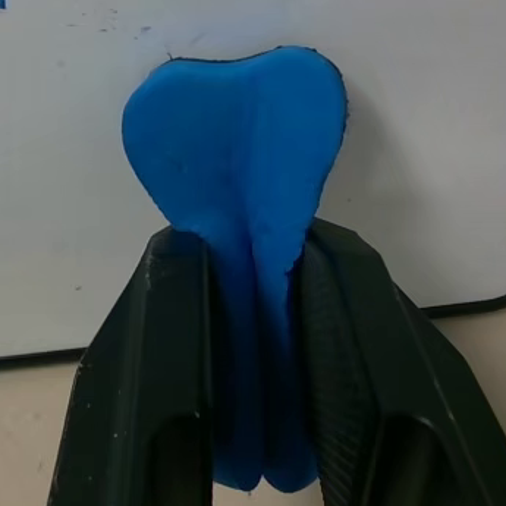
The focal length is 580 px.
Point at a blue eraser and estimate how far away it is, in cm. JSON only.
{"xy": [232, 143], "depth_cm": 8.7}
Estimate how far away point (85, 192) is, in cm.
10.8
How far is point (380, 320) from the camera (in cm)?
6.8
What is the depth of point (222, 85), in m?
0.09
